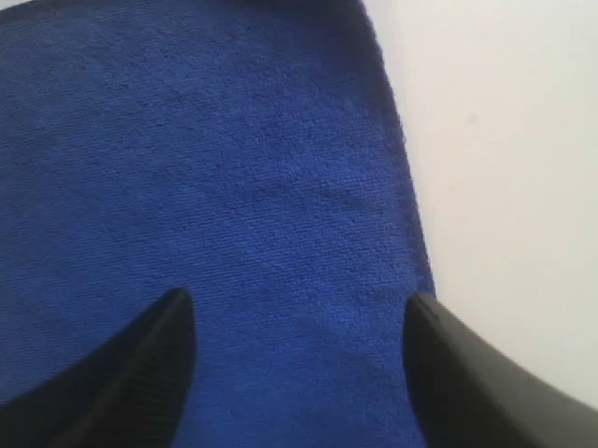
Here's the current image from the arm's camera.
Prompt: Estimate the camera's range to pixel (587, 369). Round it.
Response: 0.15 m

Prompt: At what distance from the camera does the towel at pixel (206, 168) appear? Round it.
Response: 0.17 m

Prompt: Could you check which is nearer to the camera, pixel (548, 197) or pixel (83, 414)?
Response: pixel (83, 414)

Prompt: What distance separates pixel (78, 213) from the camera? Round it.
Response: 0.17 m

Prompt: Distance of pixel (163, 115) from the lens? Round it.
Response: 0.17 m

